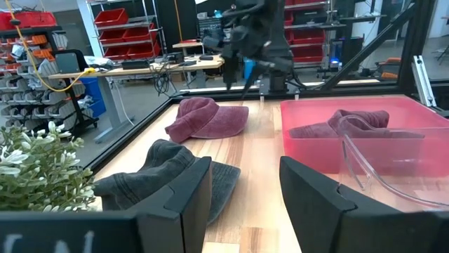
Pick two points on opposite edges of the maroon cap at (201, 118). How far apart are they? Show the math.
Real span ≈ 17.4 cm
Opposite edges: (174, 121), (248, 113)
Span in pixels = √((248 − 174)² + (121 − 113)²) = 74 px
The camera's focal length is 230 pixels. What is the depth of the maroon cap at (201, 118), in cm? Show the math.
Depth = focal length × real span ÷ span in pixels = 230 × 17.4 ÷ 74 = 54.1 cm
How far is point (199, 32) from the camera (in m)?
3.496
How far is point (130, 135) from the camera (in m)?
0.566
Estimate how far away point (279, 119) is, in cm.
59.1
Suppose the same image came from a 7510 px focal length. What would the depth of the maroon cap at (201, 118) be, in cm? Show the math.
Depth = focal length × real span ÷ span in pixels = 7510 × 17.4 ÷ 74 = 1765.9 cm
